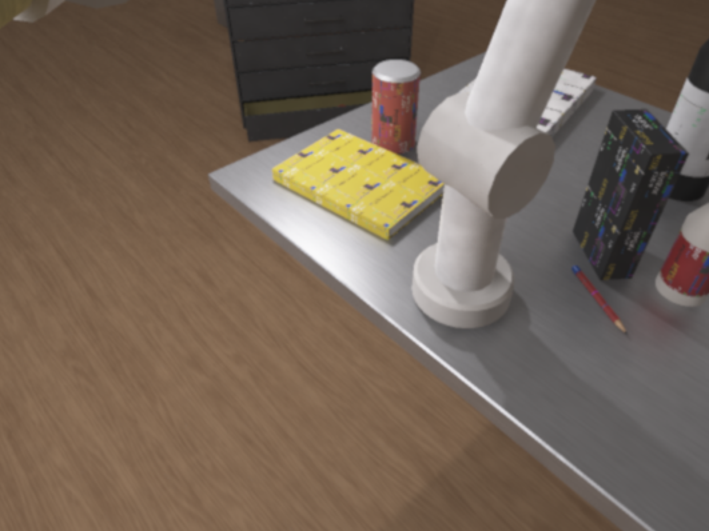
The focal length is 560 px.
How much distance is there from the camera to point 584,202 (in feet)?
2.173

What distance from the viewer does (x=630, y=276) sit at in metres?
0.637

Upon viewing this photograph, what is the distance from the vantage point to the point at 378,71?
0.760 meters

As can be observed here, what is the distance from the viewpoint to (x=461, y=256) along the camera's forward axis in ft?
1.800

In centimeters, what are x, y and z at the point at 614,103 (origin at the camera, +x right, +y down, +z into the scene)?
(44.4, -27.7, 94.2)

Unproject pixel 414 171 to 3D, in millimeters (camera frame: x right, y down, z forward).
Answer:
(83, -130, 768)

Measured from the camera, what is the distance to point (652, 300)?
0.615 m

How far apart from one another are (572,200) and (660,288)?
0.175 meters

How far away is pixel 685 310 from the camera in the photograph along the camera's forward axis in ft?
1.985

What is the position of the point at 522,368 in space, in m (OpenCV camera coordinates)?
(0.166, 0.101, 0.552)

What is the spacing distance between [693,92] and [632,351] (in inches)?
13.22

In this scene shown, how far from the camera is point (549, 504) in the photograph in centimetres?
137.9

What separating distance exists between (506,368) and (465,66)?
69.6cm

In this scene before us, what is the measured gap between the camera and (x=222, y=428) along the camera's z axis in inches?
60.43

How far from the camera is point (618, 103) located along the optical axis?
37.06 inches
